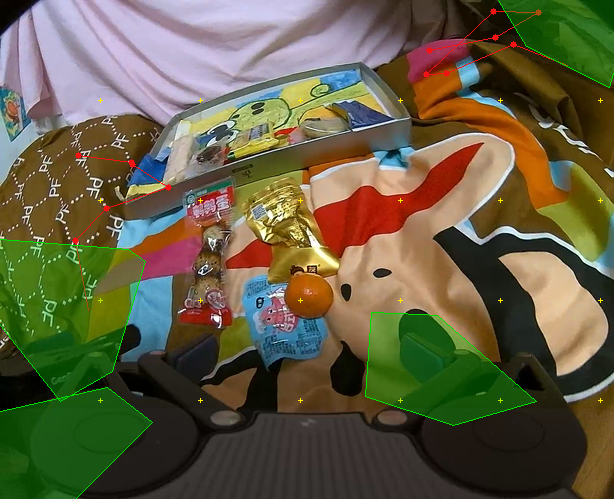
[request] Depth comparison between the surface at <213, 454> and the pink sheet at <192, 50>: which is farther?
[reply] pink sheet at <192, 50>
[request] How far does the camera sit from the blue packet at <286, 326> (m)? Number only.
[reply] 0.218
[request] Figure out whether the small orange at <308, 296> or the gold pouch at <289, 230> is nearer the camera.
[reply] small orange
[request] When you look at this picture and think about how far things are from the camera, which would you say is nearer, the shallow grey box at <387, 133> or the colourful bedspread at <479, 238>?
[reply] colourful bedspread
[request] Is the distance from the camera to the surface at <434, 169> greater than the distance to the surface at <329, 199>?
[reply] No.
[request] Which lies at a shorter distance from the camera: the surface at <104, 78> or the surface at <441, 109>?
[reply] surface at <441, 109>
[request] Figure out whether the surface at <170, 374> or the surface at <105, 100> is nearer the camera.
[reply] surface at <170, 374>
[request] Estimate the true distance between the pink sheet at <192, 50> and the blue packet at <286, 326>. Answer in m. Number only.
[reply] 0.499
